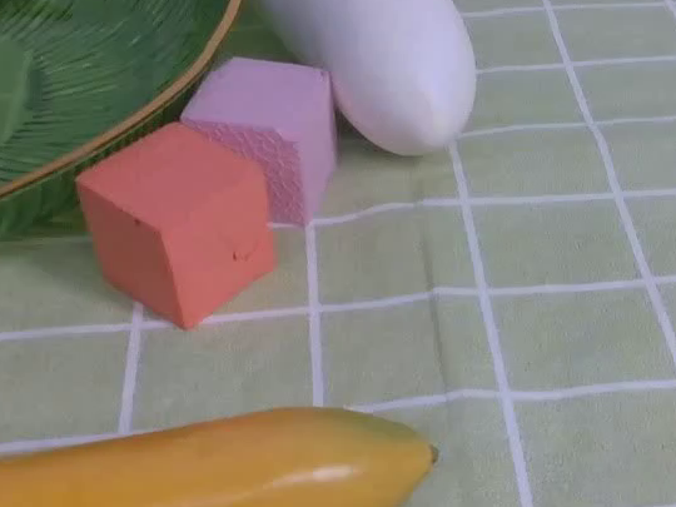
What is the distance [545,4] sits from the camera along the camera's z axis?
47.9 cm

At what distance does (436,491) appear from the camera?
0.285 meters

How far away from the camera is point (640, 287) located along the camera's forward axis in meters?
0.340

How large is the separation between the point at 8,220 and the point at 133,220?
0.045 m

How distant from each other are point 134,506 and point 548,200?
18.5cm

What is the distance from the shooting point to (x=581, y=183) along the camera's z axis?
0.381 metres

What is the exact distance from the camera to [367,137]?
38.8 cm

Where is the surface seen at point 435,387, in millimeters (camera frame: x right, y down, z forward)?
(27, 37, 312)

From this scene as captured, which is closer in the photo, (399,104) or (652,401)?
(652,401)

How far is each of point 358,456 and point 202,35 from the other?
0.634 ft

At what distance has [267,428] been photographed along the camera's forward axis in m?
0.264

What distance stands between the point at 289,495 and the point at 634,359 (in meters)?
0.116

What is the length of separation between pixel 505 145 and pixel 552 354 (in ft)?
0.345

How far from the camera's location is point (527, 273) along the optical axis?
0.347 m

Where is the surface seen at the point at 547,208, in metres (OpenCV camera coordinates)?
(0.069, -0.015, 0.372)

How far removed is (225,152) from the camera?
337 mm

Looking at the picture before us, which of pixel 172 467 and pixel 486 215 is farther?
pixel 486 215

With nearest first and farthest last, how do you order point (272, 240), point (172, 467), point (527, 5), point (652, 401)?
1. point (172, 467)
2. point (652, 401)
3. point (272, 240)
4. point (527, 5)

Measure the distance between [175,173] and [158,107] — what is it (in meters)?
0.029

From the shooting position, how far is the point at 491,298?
33.9cm

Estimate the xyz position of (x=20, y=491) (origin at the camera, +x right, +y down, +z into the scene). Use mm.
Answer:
(-67, 51, 250)

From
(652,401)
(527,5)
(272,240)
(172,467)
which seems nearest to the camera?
(172,467)

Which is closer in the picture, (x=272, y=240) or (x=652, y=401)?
(x=652, y=401)
